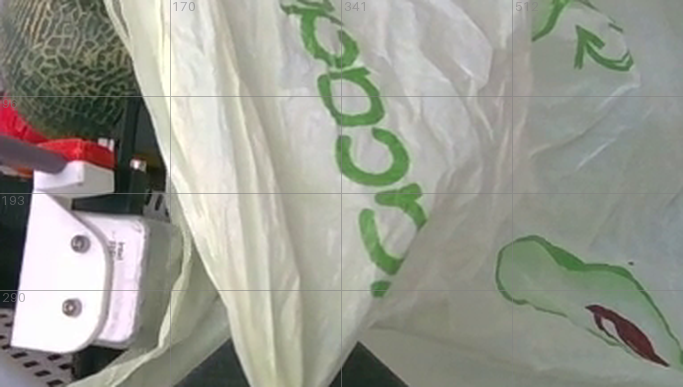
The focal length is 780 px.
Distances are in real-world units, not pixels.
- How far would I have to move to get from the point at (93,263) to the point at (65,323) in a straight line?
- approximately 20 mm
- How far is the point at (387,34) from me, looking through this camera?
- approximately 117 mm
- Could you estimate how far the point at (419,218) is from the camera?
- approximately 105 mm
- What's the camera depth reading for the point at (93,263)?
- approximately 230 mm
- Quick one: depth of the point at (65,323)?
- approximately 224 mm
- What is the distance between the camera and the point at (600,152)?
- approximately 220 mm
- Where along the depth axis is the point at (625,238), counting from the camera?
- approximately 231 mm
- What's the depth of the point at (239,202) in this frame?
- approximately 95 mm
